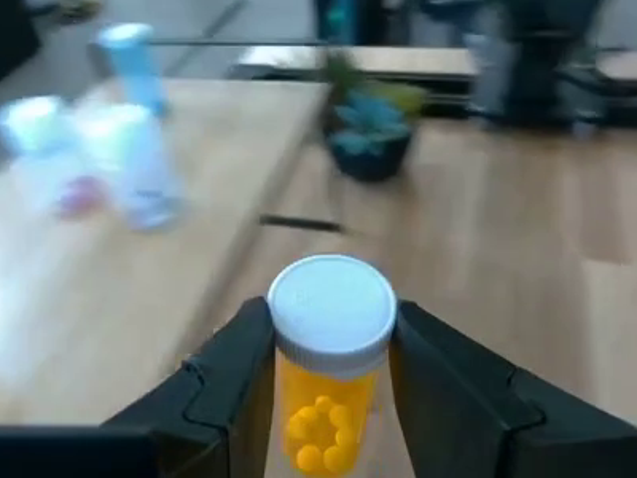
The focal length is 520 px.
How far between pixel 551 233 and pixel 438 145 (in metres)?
0.168

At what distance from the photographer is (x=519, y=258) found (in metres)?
0.440

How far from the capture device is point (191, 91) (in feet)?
1.324

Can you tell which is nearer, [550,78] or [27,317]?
[27,317]

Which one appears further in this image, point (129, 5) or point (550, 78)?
point (129, 5)

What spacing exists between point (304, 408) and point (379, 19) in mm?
2414

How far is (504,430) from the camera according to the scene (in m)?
0.062

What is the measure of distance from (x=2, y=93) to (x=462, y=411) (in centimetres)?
349.9

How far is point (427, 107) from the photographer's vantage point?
2.010 ft

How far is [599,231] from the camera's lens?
453 mm

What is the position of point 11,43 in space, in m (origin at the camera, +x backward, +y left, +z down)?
(-3.133, 1.934, -1.231)

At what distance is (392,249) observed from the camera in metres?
0.463

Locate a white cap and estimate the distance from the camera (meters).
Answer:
(332,303), 0.102 meters

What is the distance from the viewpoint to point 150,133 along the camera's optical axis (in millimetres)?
260

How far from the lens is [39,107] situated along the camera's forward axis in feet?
0.898

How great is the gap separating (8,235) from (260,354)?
0.917ft

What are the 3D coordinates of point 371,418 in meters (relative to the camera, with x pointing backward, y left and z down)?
(-0.349, -0.036, 0.121)

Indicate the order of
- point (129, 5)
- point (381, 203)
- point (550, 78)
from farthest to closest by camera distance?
point (129, 5) > point (550, 78) > point (381, 203)
